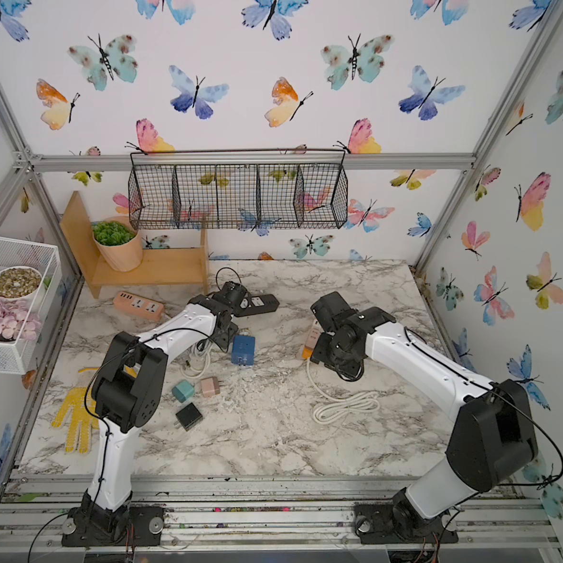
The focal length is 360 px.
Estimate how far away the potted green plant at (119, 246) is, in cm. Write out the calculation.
Edge pixels: (97, 246), (141, 246)
Physical span ≈ 12.3 cm
Span in pixels = 141 - 97 = 44 px
Distance from the camera = focal length * physical span / span in pixels = 360 * 12.3 / 44 = 100.6 cm
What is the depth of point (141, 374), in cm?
53.9
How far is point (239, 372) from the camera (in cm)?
98.4
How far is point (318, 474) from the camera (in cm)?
82.2
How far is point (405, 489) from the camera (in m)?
0.659
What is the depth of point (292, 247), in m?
1.242
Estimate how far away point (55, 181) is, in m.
1.019
